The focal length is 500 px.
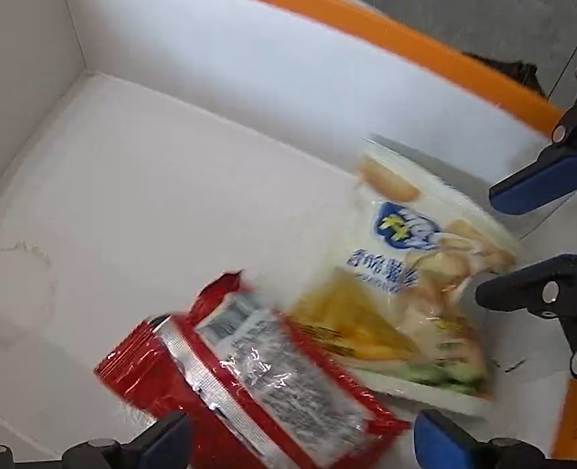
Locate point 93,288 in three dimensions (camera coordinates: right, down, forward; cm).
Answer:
(-9.5, 2.4, 23.0)

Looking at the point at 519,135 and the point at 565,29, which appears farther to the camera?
the point at 565,29

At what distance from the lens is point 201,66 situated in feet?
0.874

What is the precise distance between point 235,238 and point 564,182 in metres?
0.154

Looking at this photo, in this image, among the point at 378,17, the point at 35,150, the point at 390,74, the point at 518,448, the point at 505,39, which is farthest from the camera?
the point at 505,39

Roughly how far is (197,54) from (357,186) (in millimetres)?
112

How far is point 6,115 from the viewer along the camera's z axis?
227mm

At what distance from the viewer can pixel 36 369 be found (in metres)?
0.211

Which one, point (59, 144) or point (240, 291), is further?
point (59, 144)

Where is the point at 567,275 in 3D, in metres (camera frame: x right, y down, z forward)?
(0.092, 0.011, 0.147)

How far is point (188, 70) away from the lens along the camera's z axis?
274 millimetres

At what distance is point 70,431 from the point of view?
20.1 centimetres

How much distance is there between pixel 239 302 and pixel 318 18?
130 millimetres

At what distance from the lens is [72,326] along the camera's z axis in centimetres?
22.1

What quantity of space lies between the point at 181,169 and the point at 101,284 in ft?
0.240

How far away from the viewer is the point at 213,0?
0.218 m

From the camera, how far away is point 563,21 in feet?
3.434

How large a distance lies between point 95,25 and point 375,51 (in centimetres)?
16.3

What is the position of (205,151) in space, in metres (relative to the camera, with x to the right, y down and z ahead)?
(-0.044, -0.045, 0.266)

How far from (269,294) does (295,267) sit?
0.019 m

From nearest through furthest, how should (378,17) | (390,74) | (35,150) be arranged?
(378,17), (390,74), (35,150)

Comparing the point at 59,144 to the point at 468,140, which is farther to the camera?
the point at 59,144

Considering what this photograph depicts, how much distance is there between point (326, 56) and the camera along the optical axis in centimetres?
22.3
